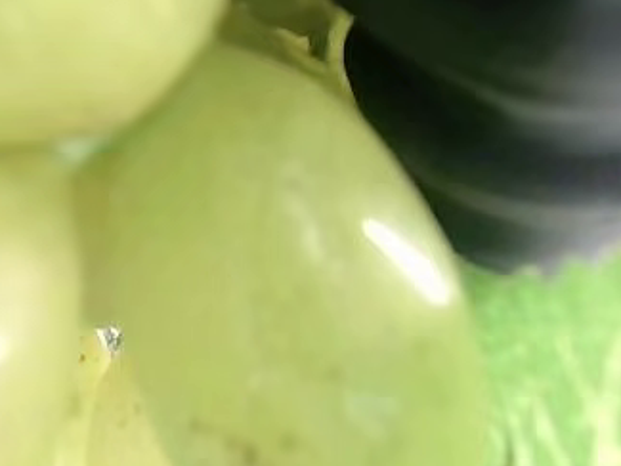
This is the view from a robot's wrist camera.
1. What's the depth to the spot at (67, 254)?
6.3 cm
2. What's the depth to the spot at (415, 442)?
6.9 cm
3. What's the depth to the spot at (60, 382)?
6.1 cm
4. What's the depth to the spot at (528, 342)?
7.9 cm
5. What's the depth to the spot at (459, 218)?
7.7 cm
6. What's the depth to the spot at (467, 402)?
7.2 cm
